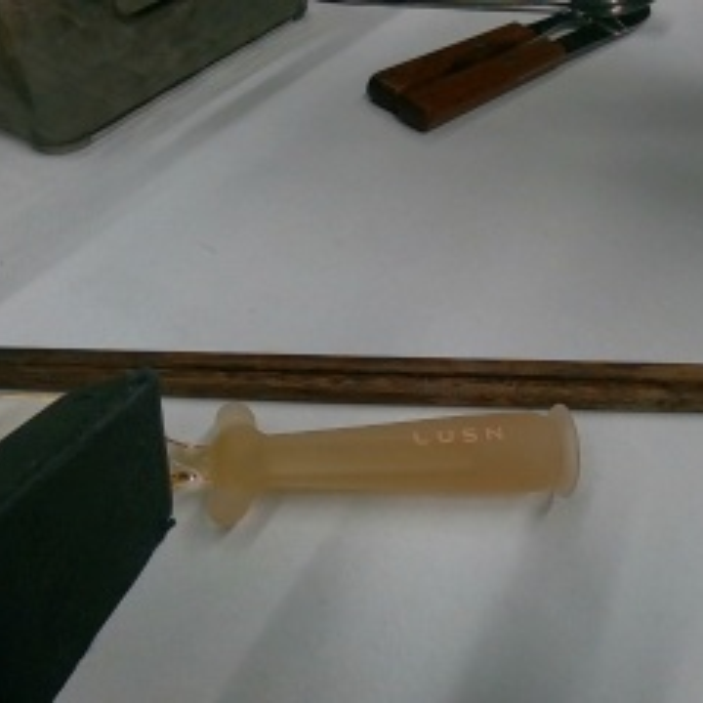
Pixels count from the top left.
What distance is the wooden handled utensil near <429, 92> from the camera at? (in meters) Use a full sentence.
The picture puts the wooden handled utensil near <429, 92> at a depth of 0.242 m.
